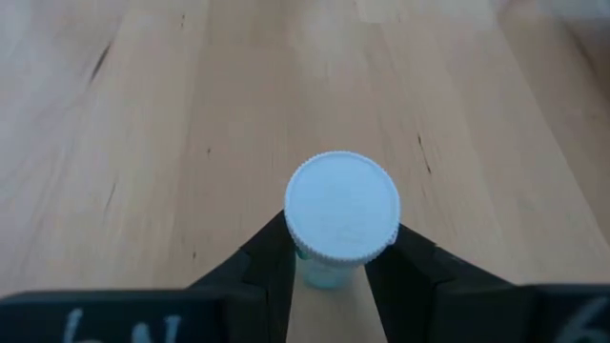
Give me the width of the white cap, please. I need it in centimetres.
2.6 cm.
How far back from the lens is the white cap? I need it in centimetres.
7.0 cm.
